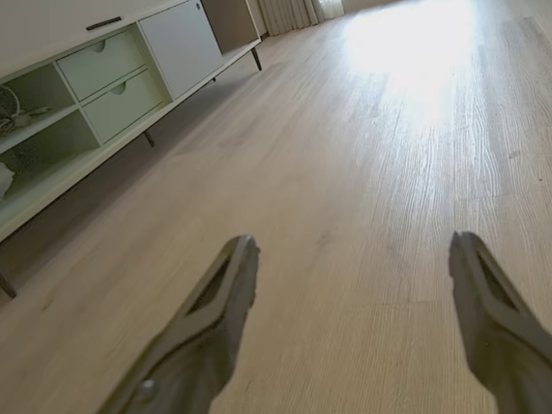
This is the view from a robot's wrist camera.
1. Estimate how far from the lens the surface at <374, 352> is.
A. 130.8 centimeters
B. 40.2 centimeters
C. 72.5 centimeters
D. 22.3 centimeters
C
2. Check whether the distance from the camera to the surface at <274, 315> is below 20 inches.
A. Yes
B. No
B
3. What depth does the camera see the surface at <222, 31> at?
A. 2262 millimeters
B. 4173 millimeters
A
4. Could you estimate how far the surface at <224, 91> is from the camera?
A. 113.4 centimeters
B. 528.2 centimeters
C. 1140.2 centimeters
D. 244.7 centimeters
D
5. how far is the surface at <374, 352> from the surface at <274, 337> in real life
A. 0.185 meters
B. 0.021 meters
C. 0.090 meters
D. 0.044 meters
A
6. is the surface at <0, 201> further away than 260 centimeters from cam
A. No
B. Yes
A
